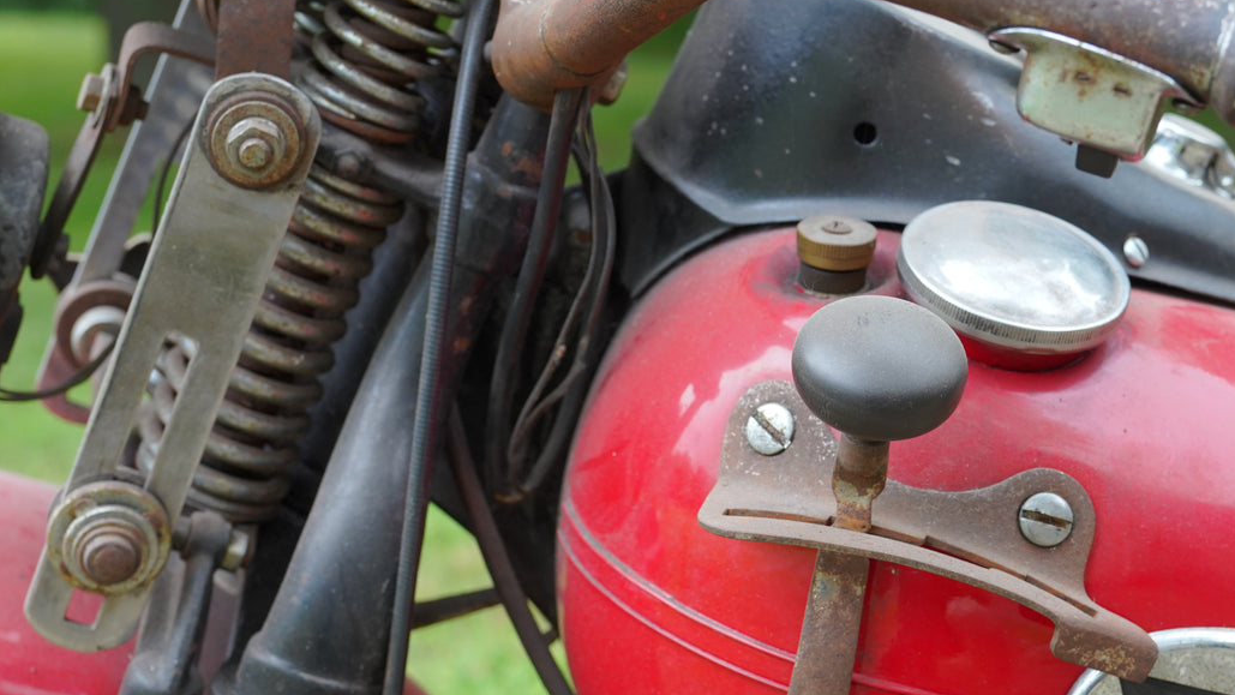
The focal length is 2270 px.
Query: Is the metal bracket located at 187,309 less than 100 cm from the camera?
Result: yes
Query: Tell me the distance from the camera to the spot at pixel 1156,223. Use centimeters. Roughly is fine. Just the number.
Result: 71
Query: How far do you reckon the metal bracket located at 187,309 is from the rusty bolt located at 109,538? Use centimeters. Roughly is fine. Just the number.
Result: 7
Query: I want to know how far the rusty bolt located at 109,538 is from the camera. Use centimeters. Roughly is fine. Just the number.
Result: 67
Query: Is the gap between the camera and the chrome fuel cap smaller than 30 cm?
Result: no
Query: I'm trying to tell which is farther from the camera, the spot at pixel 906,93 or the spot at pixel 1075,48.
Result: spot at pixel 906,93
